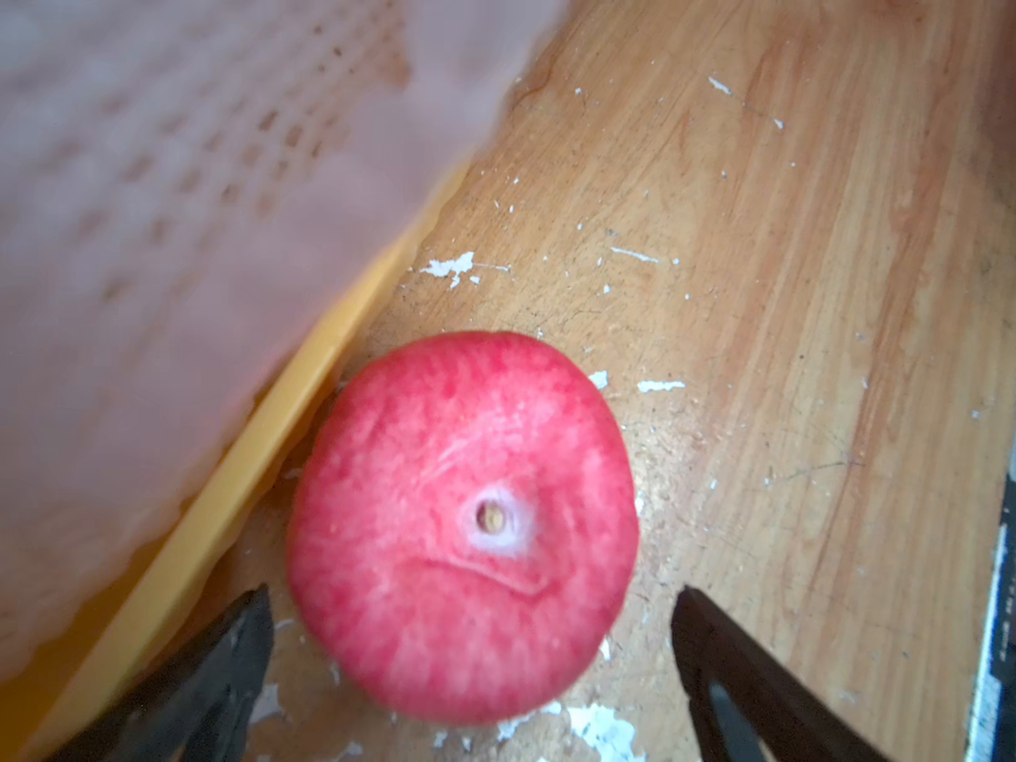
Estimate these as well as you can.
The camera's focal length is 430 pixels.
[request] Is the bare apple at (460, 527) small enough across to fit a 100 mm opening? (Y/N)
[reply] Y
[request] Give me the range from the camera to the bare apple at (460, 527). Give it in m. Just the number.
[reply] 0.076
